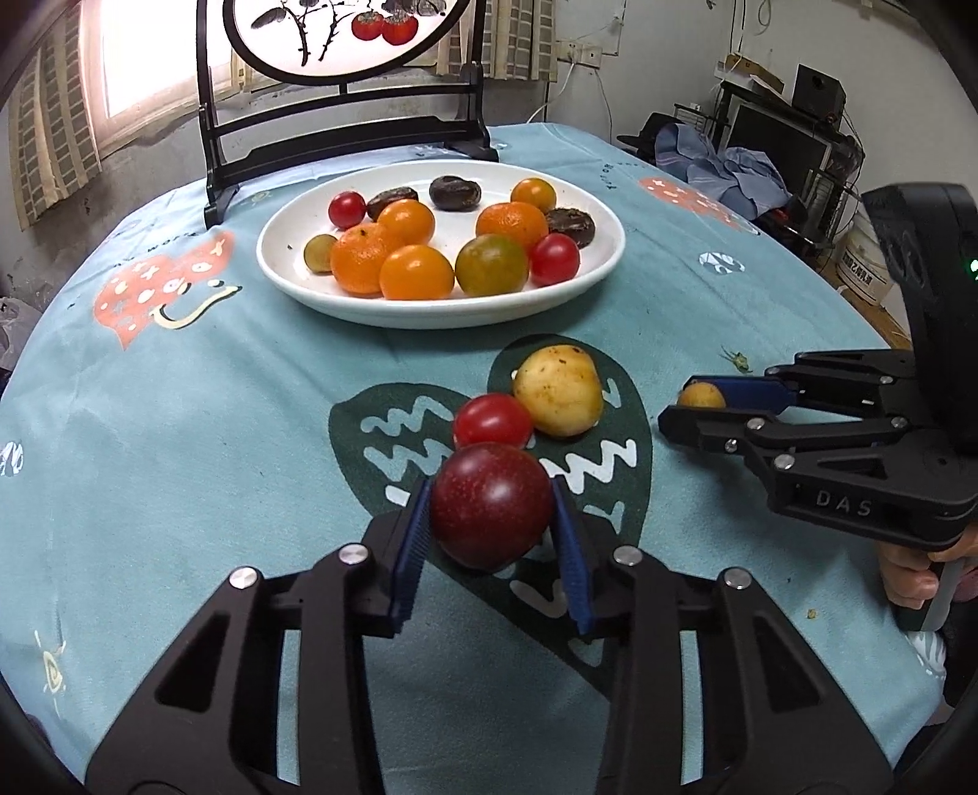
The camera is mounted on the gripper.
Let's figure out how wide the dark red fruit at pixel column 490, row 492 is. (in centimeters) ~3.5 cm.
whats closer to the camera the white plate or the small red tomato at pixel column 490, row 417 The small red tomato.
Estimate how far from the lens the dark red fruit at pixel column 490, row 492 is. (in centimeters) ~9.9 cm.
